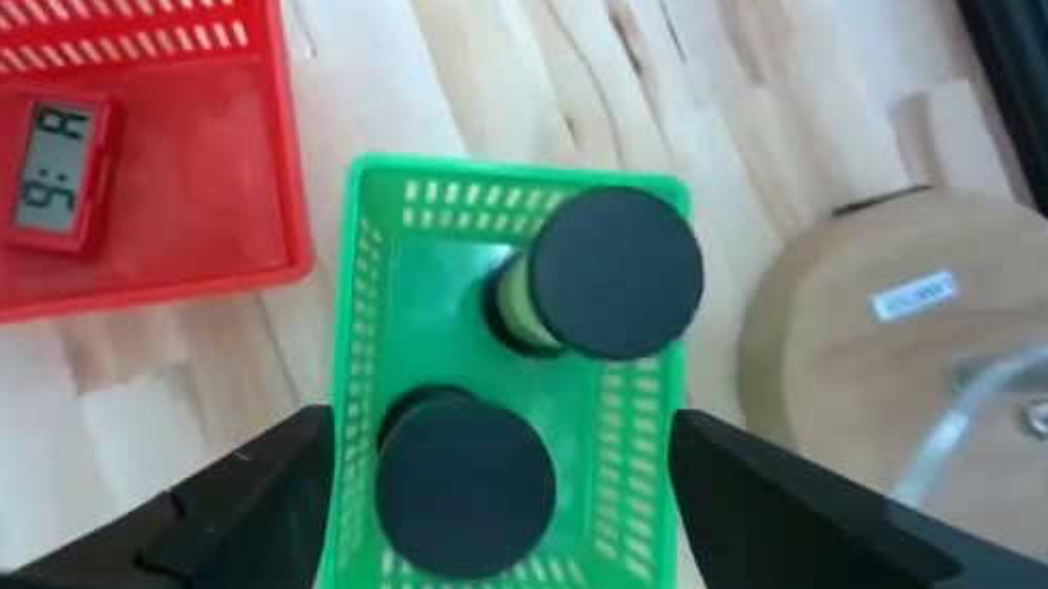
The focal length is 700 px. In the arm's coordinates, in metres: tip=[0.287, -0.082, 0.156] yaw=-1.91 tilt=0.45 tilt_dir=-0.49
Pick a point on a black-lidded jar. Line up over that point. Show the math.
Black-lidded jar: pixel (596, 294)
Where the gripper would land: (461, 417)
Gap right in the image ≈ 0.036 m
Gap up in the image ≈ 0.032 m
Image right, in the arm's axes = (cos(yaw), sin(yaw)) = (cos(-1.91), sin(-1.91)) = (-0.333, -0.943)
Image up, in the arm's axes = (-sin(yaw), cos(yaw)) = (0.943, -0.333)
Move = gap right × image right + gap up × image up = 0.036 × (-0.333, -0.943) + 0.032 × (0.943, -0.333) = (0.018, -0.045) m
New position = tip + move = (0.287, -0.082) + (0.018, -0.045) = (0.305, -0.127) m
Distance to move = √(0.018² + (-0.045)²) = 0.048 m
Lined up before moving (within 0.02 m)? 0.048 ≥ 0.02, so no
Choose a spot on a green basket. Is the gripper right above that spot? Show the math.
Green basket: pixel (444, 215)
Where the gripper would land: (461, 417)
Gap right in the image ≈ 0.001 m
Gap up in the image ≈ 0.069 m
Image right, in the arm's axes = (cos(yaw), sin(yaw)) = (cos(-1.91), sin(-1.91)) = (-0.333, -0.943)
Image up, in the arm's axes = (-sin(yaw), cos(yaw)) = (0.943, -0.333)
Move = gap right × image right + gap up × image up = 0.001 × (-0.333, -0.943) + 0.069 × (0.943, -0.333) = (0.065, -0.024) m
New position = tip + move = (0.287, -0.082) + (0.065, -0.024) = (0.352, -0.106) m
Distance to move = √(0.065² + (-0.024)²) = 0.069 m
Lined up (within 0.02 m)? 0.069 ≥ 0.02, so no
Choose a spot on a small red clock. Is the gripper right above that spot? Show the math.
Small red clock: pixel (73, 121)
Where the gripper would land: (461, 417)
Gap right in the image ≈ -0.138 m
Gap up in the image ≈ 0.105 m
Image right, in the arm's axes = (cos(yaw), sin(yaw)) = (cos(-1.91), sin(-1.91)) = (-0.333, -0.943)
Image up, in the arm's axes = (-sin(yaw), cos(yaw)) = (0.943, -0.333)
Move = gap right × image right + gap up × image up = -0.138 × (-0.333, -0.943) + 0.105 × (0.943, -0.333) = (0.145, 0.095) m
New position = tip + move = (0.287, -0.082) + (0.145, 0.095) = (0.432, 0.013) m
Distance to move = √(0.145² + 0.095²) = 0.173 m
Lined up (within 0.02 m)? 0.173 ≥ 0.02, so no
